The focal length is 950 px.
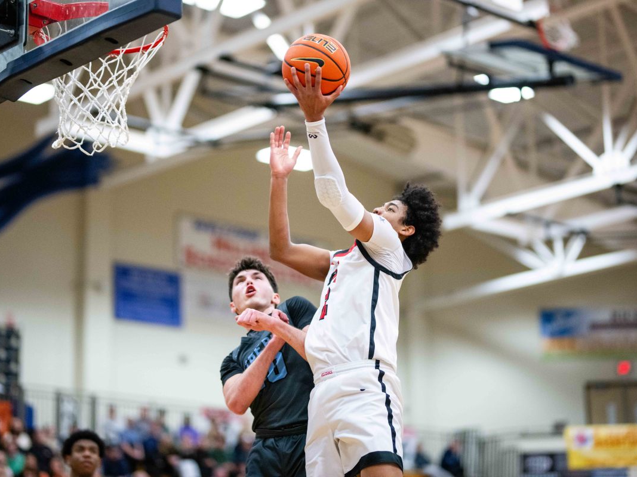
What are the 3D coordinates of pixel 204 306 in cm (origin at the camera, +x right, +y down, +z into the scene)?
(-259, 154, 2160)

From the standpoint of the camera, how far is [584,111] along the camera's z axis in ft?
69.6

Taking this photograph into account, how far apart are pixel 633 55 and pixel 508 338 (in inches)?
503

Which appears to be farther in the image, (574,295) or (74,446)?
(574,295)

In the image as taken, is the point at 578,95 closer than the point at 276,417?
No

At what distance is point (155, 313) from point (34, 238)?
10.4ft

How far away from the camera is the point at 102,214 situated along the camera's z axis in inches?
780

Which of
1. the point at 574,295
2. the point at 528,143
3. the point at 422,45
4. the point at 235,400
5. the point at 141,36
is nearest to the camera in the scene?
the point at 141,36

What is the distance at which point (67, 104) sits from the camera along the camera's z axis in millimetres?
5255

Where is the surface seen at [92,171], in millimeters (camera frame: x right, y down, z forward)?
(-4585, -1361, 19260)

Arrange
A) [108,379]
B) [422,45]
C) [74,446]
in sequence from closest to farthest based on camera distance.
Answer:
[74,446] → [422,45] → [108,379]

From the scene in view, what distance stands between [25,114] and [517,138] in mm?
12023

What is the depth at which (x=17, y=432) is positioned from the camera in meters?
14.2

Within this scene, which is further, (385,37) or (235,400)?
(385,37)

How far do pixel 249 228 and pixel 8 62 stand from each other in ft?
60.4

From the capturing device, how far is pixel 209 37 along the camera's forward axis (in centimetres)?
1425

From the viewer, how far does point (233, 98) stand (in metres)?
15.2

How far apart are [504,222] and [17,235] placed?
10498 mm

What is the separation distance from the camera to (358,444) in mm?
4368

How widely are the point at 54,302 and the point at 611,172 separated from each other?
11.0 metres

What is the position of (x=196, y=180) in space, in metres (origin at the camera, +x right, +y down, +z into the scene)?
(-2.80, -1.33, 21.78)

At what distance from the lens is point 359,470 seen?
4.34 meters

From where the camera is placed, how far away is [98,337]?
63.3 feet
